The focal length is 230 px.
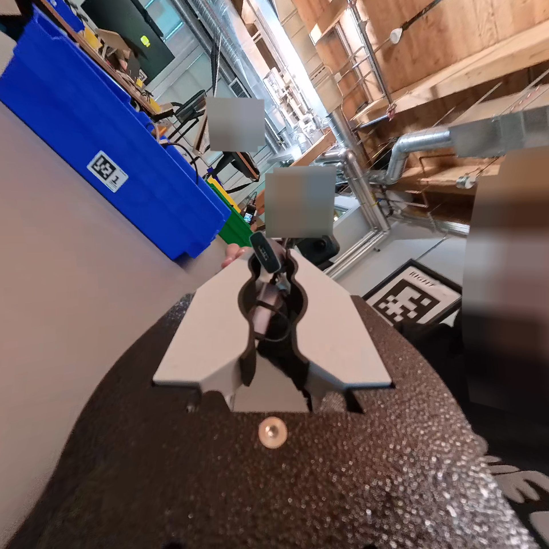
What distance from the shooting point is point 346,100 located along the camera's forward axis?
3.73m

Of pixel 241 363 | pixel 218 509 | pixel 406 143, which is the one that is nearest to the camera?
pixel 218 509

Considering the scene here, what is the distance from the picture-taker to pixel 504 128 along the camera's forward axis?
1658 millimetres

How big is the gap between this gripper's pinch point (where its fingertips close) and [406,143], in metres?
3.18

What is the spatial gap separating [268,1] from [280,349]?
4004 mm

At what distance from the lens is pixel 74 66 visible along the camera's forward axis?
0.831ft

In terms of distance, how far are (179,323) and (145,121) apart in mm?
522

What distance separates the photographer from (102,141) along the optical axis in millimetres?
282

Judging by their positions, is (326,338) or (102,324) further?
(102,324)

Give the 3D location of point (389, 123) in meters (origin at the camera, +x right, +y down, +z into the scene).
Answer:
(1.801, -2.368, 3.623)

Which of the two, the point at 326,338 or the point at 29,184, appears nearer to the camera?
the point at 326,338

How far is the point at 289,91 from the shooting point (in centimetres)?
479.8

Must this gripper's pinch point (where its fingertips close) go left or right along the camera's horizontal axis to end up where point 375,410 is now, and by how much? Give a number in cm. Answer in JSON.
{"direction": "right", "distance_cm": 2.5}

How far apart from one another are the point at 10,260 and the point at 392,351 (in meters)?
0.22

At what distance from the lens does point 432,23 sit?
7.506 ft

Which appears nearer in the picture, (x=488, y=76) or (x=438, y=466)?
(x=438, y=466)

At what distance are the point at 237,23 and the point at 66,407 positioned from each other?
6382mm

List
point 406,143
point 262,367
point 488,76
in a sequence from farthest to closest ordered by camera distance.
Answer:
point 406,143 > point 488,76 > point 262,367

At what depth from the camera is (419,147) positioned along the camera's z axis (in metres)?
2.47

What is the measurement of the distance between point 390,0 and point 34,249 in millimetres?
3965

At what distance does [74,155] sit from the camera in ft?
0.94

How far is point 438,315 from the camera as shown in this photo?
693 mm

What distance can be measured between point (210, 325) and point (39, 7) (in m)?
3.59

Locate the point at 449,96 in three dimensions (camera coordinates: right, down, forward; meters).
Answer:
(1.990, -2.026, 2.622)

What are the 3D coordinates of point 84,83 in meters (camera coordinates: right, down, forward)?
(-0.214, -0.215, 0.260)

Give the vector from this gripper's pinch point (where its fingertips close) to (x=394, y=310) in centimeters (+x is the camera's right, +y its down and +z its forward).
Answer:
(41.0, 13.9, 63.3)

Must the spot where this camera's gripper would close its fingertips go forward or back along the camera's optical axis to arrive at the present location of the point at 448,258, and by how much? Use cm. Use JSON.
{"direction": "forward", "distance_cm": 295.2}
